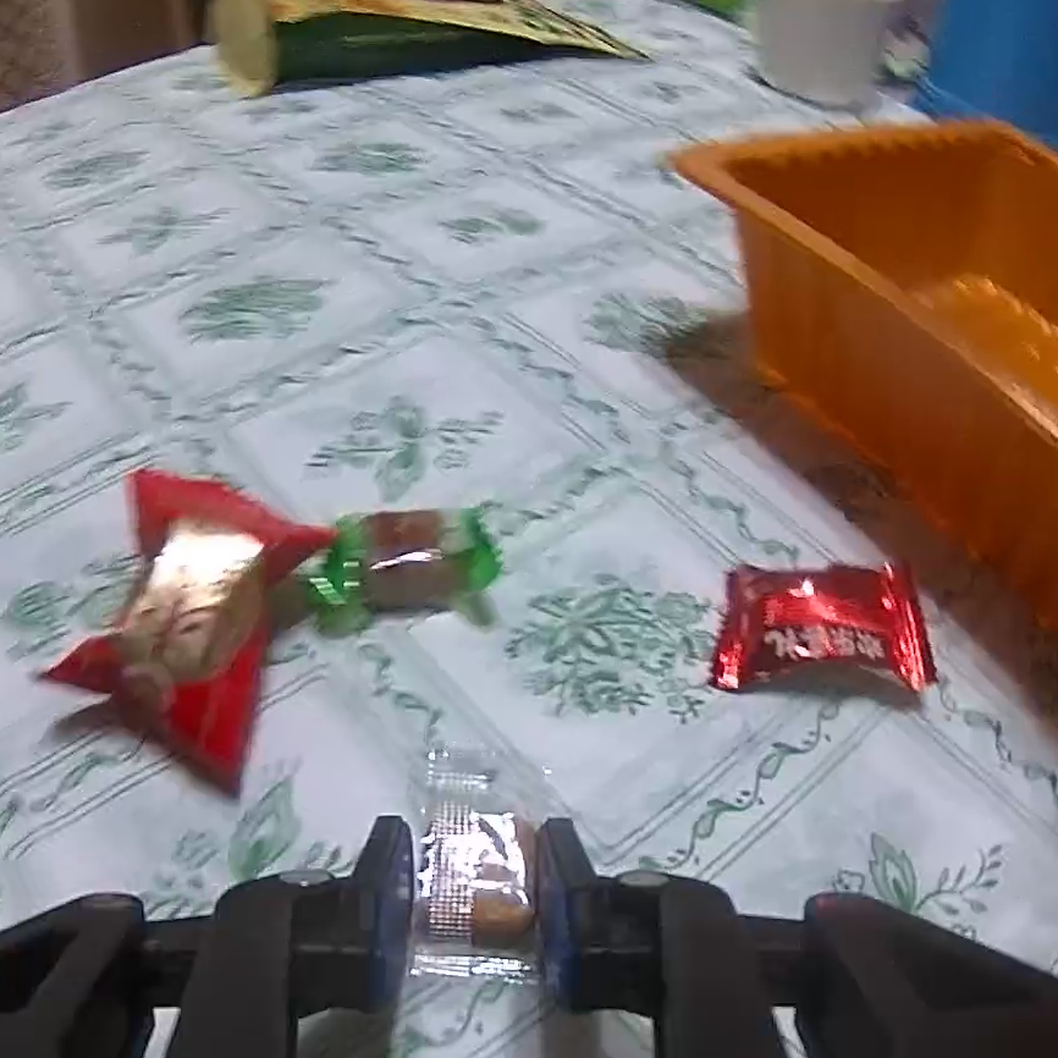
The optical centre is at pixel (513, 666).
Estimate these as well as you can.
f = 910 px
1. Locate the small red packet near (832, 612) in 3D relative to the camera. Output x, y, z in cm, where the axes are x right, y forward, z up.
8.1, 19.6, 0.1
